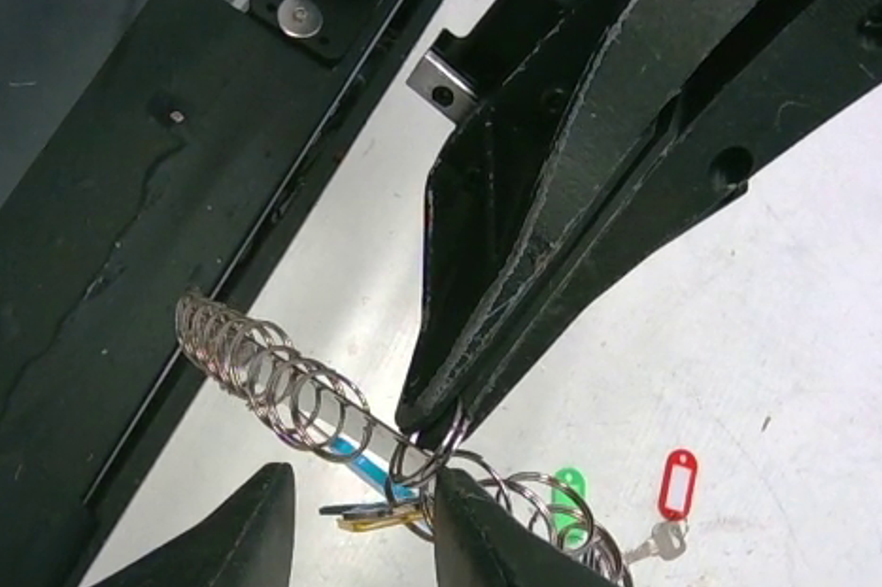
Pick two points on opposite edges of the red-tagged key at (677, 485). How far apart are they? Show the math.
Physical size ~ 4.9 cm
Endpoints: (671, 520), (685, 450)
Size in the image = sqrt((685 - 671)**2 + (520 - 450)**2) = 71 px
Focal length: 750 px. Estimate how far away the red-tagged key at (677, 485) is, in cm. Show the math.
Distance = focal length * physical size / size in the image = 750 * 4.9 / 71 = 51.8 cm
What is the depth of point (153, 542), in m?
0.440
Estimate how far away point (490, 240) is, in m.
0.166
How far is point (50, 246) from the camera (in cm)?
44.9
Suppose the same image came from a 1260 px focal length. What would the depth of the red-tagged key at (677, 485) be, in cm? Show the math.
Distance = focal length * physical size / size in the image = 1260 * 4.9 / 71 = 87.0 cm
